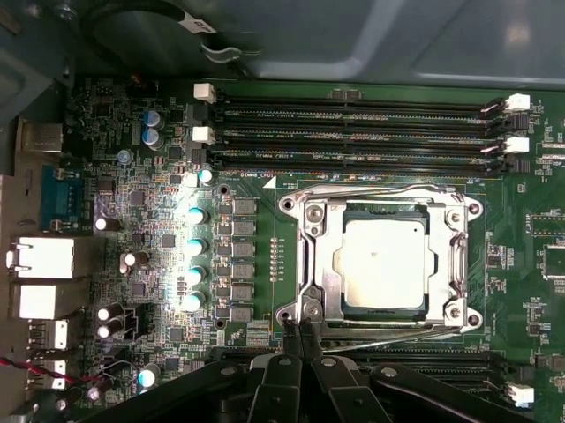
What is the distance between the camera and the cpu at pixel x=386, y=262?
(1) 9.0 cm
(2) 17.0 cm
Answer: 2
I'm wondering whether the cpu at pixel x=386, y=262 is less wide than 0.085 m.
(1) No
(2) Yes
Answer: 2
